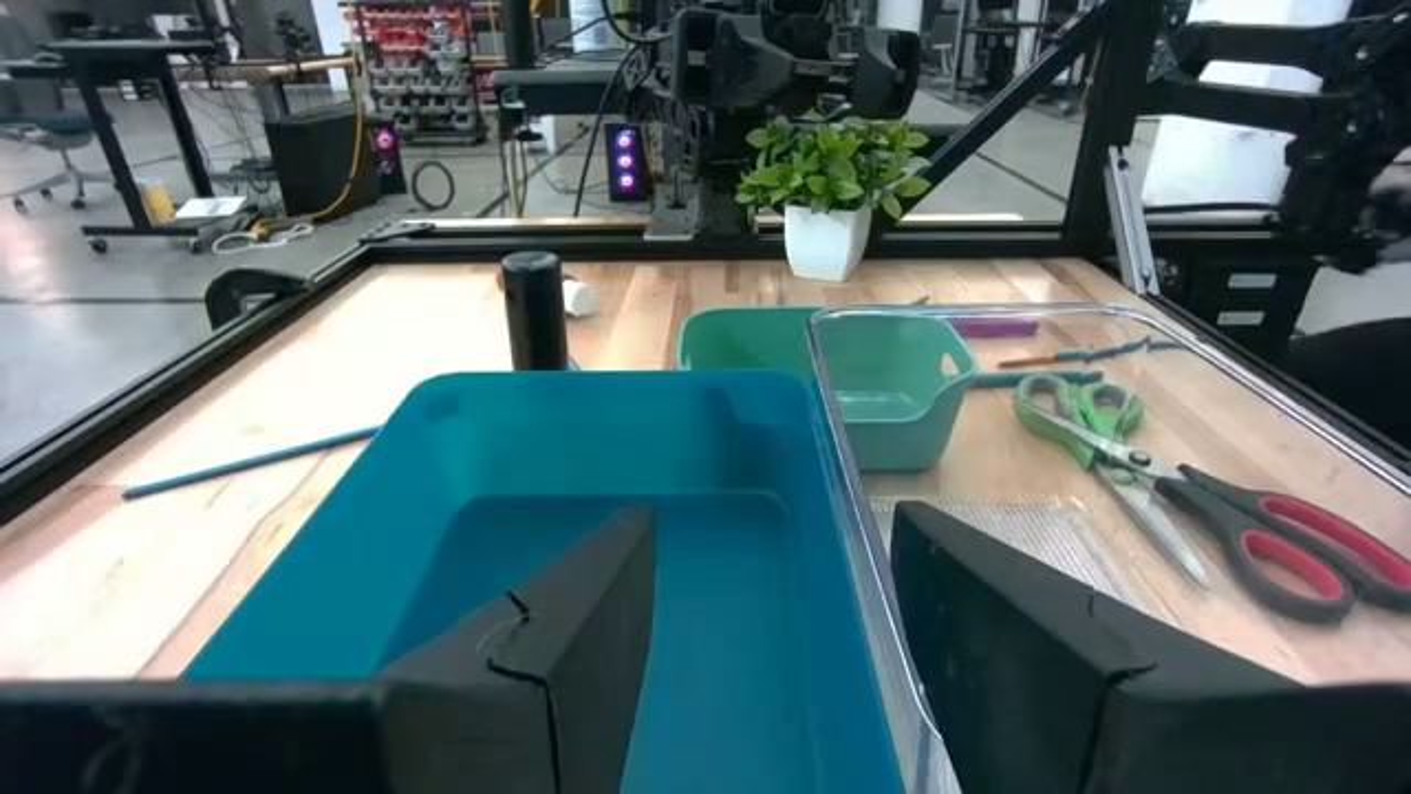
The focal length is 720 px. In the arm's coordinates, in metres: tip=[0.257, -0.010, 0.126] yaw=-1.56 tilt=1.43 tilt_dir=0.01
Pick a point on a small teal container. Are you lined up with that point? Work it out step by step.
Small teal container: at (898, 356)
Going straight down, the gripper lands: below the image
Offset right in the image ≈ 0.103 m
Offset up in the image ≈ 0.319 m
Image right, in the arm's axes = (cos(yaw), sin(yaw)) = (cos(-1.56), sin(-1.56)) = (0.011, -1.000)
Image up, in the arm's axes = (-sin(yaw), cos(yaw)) = (1.000, 0.011)
Move = offset right × image right + offset up × image up = 0.103 × (0.011, -1.000) + 0.319 × (1.000, 0.011) = (0.320, -0.099) m
Goal = tip + move = (0.257, -0.010) + (0.320, -0.099) = (0.577, -0.109) m
Distance to move = √(0.320² + (-0.099)²) = 0.335 m
Lined up (within 0.02 m)? 0.335 ≥ 0.02, so no
